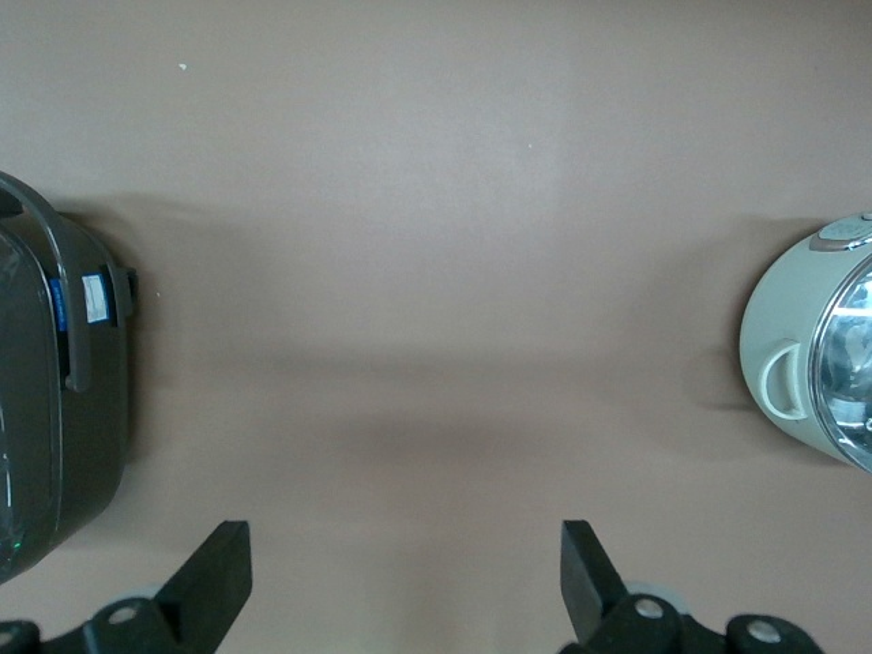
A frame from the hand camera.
> To center the gripper's aim on the lid at pixel (29,350), which vertical direction in the camera picture?
Up.
> Would moving the gripper 21 centimeters in its pointing direction leave it still before the lid at pixel (29,350)? (yes/no)
Yes.
> Which direction, left or right, aligns the end effector with the lid at pixel (29,350)?
Left.
